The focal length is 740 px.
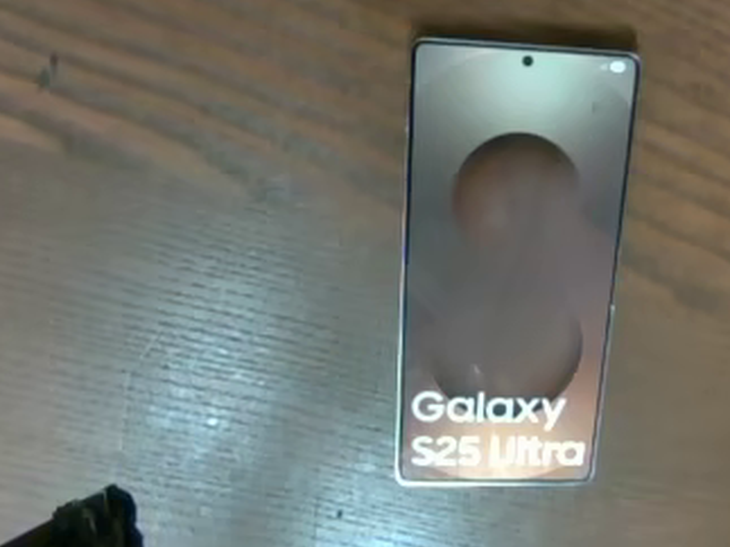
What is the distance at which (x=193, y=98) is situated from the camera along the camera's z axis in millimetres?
250

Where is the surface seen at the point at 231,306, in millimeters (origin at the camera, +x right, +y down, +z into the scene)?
(-45, 12, 269)

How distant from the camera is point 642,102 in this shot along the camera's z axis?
0.808 feet

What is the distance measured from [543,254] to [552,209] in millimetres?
16

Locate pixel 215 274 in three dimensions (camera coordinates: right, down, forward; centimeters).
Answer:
(-5.0, 0.1, 26.6)

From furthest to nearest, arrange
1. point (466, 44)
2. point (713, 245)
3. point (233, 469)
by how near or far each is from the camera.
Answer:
point (233, 469)
point (713, 245)
point (466, 44)

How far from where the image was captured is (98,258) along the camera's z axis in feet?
0.869

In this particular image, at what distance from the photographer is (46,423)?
282mm

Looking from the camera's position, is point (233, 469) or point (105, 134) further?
point (233, 469)

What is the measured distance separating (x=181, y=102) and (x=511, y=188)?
0.363 feet

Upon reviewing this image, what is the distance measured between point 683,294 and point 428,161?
0.365ft

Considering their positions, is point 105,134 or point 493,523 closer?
point 105,134

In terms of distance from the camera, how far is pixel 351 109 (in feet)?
0.818

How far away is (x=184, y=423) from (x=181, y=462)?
16mm

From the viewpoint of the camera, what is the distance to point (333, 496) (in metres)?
0.290

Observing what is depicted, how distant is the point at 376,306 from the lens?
268 mm

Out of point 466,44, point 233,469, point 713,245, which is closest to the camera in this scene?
point 466,44

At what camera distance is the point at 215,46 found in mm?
245

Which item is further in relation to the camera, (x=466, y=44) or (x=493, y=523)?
(x=493, y=523)

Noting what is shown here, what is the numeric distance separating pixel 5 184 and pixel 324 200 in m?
0.101

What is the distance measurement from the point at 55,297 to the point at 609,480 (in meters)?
0.218

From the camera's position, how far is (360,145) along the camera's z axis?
0.253m

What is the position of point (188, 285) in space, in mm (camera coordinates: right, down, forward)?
(-59, 5, 267)
